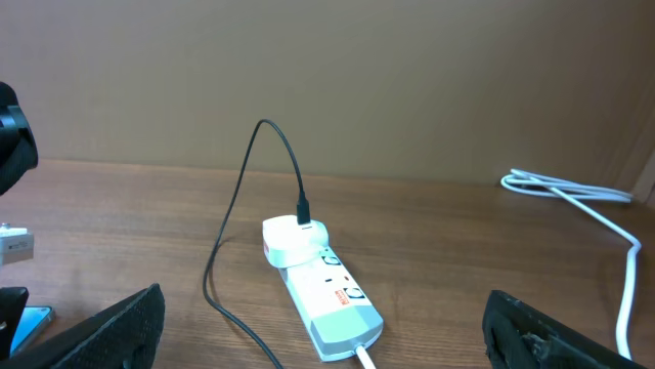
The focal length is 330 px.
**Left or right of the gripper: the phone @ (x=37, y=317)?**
left

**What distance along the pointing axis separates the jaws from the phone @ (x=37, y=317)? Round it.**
0.15 metres

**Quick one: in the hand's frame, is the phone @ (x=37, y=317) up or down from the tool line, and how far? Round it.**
0.16 metres down

